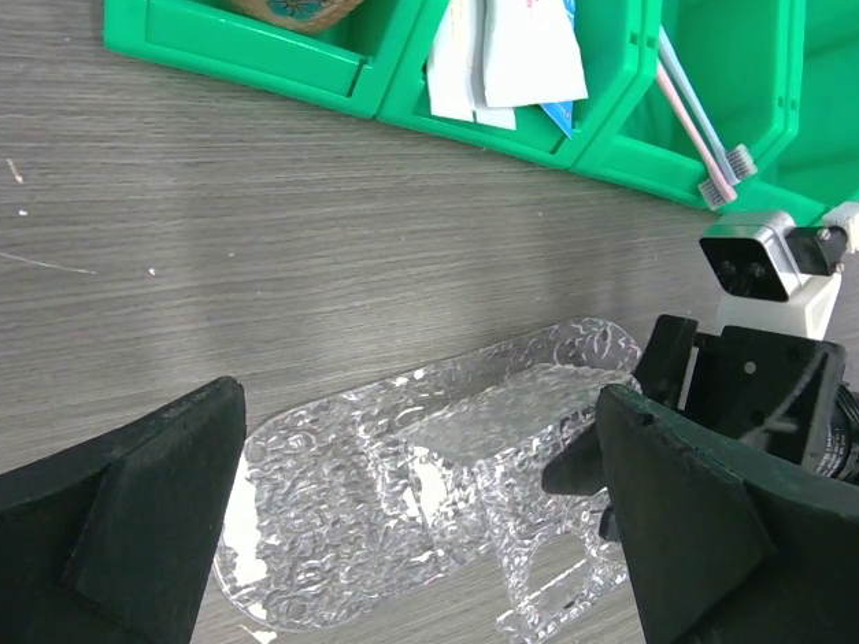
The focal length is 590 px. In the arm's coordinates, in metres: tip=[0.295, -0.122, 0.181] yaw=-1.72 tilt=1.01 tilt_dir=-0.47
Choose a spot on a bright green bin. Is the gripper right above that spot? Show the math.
Bright green bin: at (173, 26)
Going straight down, the gripper lands at: (275, 372)
Error right in the image ≈ -0.054 m
Error up in the image ≈ 0.143 m
Image right, in the arm's axes = (cos(yaw), sin(yaw)) = (cos(-1.72), sin(-1.72)) = (-0.149, -0.989)
Image up, in the arm's axes = (-sin(yaw), cos(yaw)) = (0.989, -0.149)
Move = error right × image right + error up × image up = -0.054 × (-0.149, -0.989) + 0.143 × (0.989, -0.149) = (0.149, 0.032) m
Goal = tip + move = (0.295, -0.122) + (0.149, 0.032) = (0.444, -0.090) m
Length of the move = √(0.149² + 0.032²) = 0.152 m
Lined up (within 0.02 m)? 0.152 ≥ 0.02, so no
